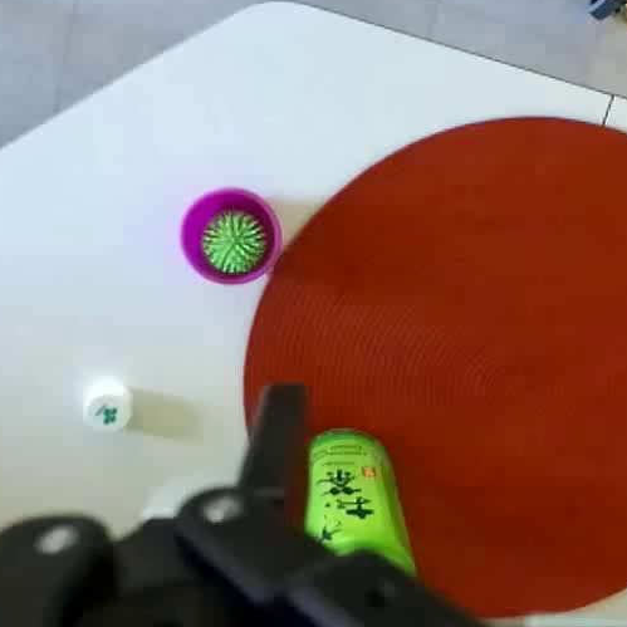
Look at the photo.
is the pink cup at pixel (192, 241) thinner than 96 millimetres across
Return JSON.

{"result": true}

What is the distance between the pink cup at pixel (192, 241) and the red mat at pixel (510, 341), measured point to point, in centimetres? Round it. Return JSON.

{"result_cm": 22}

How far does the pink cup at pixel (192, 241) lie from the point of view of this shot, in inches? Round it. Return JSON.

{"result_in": 22}

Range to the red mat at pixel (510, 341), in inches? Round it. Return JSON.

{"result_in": 24}

